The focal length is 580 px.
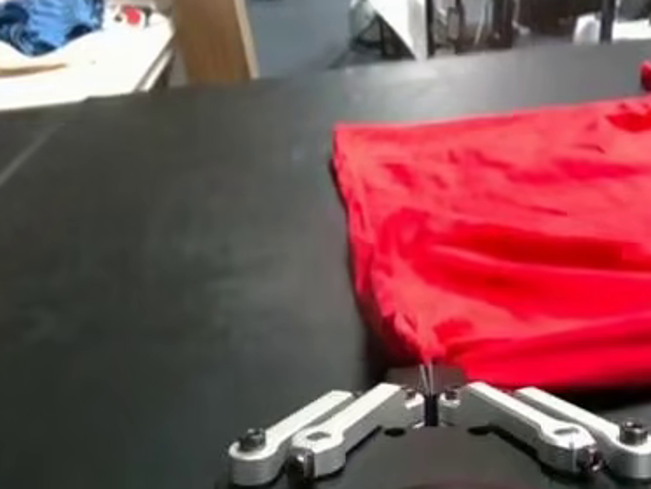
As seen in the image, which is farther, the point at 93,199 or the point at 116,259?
the point at 93,199

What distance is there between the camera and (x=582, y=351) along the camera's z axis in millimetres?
242

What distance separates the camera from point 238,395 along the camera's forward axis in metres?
0.262

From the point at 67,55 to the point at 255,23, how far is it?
422.6cm

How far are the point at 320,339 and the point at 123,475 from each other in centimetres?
10.1

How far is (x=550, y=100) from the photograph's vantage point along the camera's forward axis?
0.521m

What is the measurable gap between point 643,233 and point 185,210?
300mm

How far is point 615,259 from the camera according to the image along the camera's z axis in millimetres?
282

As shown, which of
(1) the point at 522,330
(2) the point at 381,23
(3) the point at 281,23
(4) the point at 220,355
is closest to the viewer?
(1) the point at 522,330

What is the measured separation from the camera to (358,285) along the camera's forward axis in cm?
30.0

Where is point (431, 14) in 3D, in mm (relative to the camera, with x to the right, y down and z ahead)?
(612, -1312, 3214)

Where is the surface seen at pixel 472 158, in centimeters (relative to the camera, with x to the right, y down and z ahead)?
(10.7, -6.3, 40.7)

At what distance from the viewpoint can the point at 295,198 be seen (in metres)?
0.415

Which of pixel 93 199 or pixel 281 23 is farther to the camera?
pixel 281 23

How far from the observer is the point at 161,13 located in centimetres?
106.5

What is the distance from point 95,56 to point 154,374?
665 millimetres

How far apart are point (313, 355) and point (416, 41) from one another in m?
3.202

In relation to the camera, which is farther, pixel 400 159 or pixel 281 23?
pixel 281 23

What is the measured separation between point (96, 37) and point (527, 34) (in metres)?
3.459

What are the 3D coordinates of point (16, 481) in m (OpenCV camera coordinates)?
(-0.119, 0.092, 0.240)

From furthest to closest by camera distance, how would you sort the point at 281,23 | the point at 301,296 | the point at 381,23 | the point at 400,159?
the point at 281,23 → the point at 381,23 → the point at 400,159 → the point at 301,296

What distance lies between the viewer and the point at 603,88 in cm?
53.1

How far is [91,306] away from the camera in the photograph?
33.5 cm
